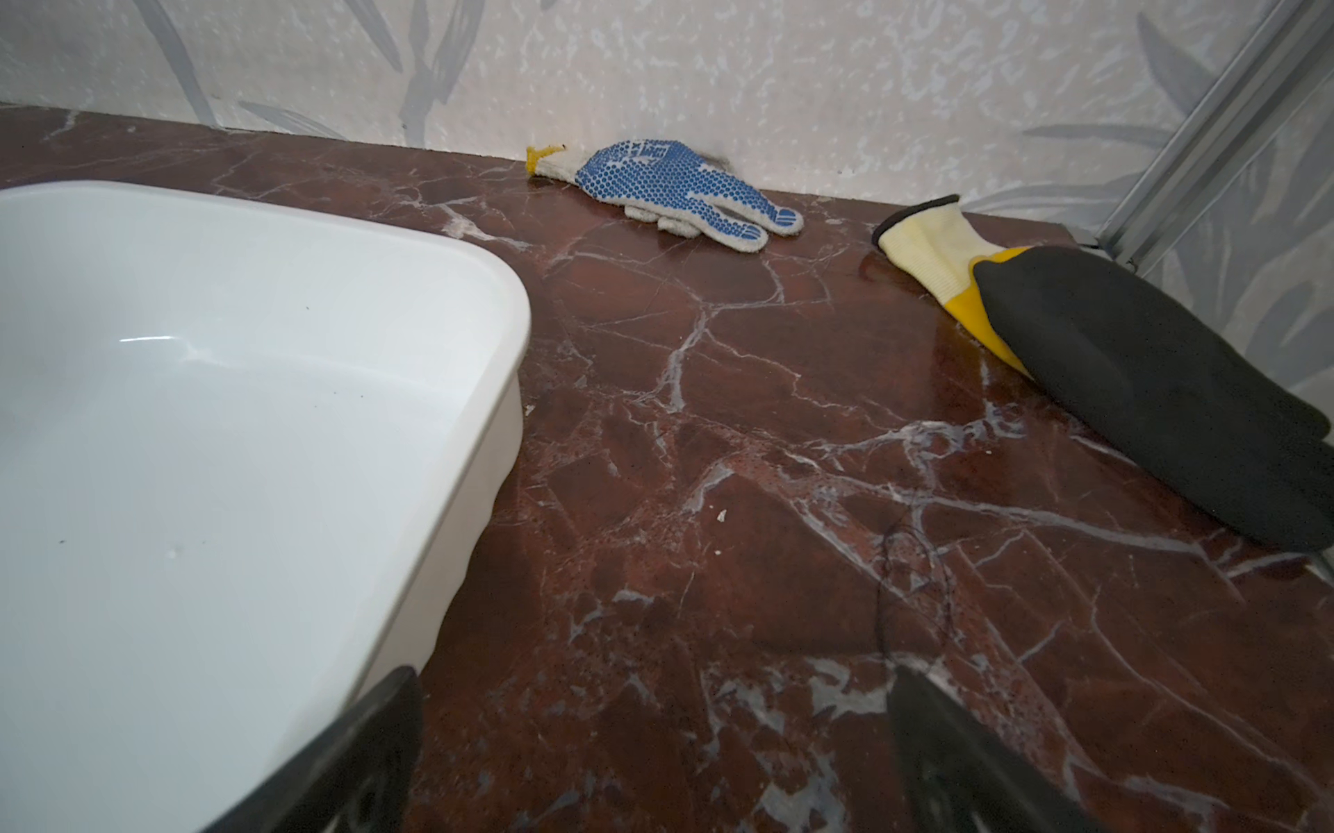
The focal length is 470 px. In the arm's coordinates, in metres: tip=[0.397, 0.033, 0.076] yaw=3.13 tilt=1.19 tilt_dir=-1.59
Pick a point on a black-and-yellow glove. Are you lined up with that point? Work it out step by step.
Black-and-yellow glove: pixel (1155, 389)
Where the gripper would land if it went straight down: (648, 747)
Gap right in the image: about 0.230 m
Gap up in the image: about 0.129 m
Image right, in the arm's axes = (cos(yaw), sin(yaw)) = (cos(3.13), sin(3.13)) = (-1.000, 0.012)
Image up, in the arm's axes = (-sin(yaw), cos(yaw)) = (-0.012, -1.000)
Move = gap right * image right + gap up * image up = 0.230 * (-1.000, 0.012) + 0.129 * (-0.012, -1.000) = (-0.232, -0.126) m
Target = tip + move = (0.397, 0.033) + (-0.232, -0.126) = (0.165, -0.093) m
Distance to move = sqrt((-0.232)^2 + (-0.126)^2) = 0.264 m
Lined up (within 0.02 m)? 0.264 >= 0.02, so no
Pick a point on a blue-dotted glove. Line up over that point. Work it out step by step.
Blue-dotted glove: pixel (678, 188)
Where the gripper would land if it went straight down: (648, 747)
Gap right in the image: about 0.015 m
Gap up in the image: about 0.314 m
Image right, in the arm's axes = (cos(yaw), sin(yaw)) = (cos(3.13), sin(3.13)) = (-1.000, 0.012)
Image up, in the arm's axes = (-sin(yaw), cos(yaw)) = (-0.012, -1.000)
Move = gap right * image right + gap up * image up = 0.015 * (-1.000, 0.012) + 0.314 * (-0.012, -1.000) = (-0.019, -0.314) m
Target = tip + move = (0.397, 0.033) + (-0.019, -0.314) = (0.378, -0.281) m
Distance to move = sqrt((-0.019)^2 + (-0.314)^2) = 0.315 m
Lined up already (within 0.02 m)? 0.315 >= 0.02, so no
